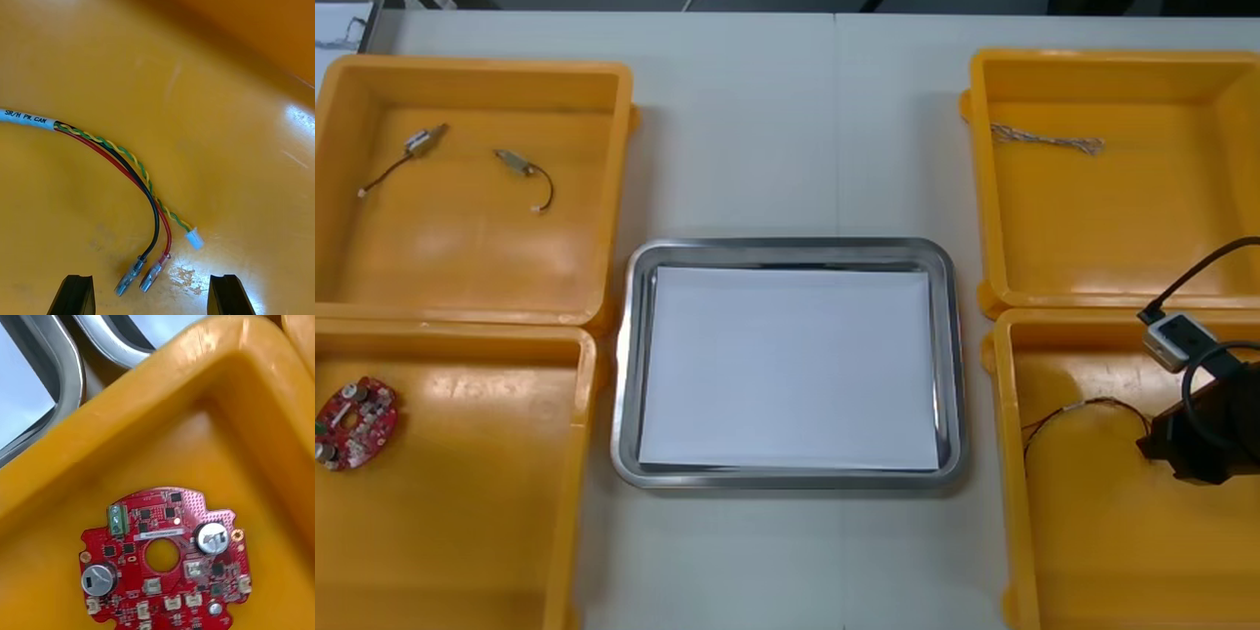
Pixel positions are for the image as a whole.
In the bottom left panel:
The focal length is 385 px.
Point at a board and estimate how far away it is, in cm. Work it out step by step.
Position in the image: (163, 568)
Opposite edges: (81, 585), (247, 558)
Size in pixels = √((247 − 81)² + (585 − 558)²) = 168 px
True size ≈ 9.0 cm
Depth = focal length × true size / size in pixels = 385 × 9.0 / 168 = 20.6 cm
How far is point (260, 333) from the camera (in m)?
0.140
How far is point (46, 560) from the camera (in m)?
0.221
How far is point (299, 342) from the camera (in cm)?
14.1
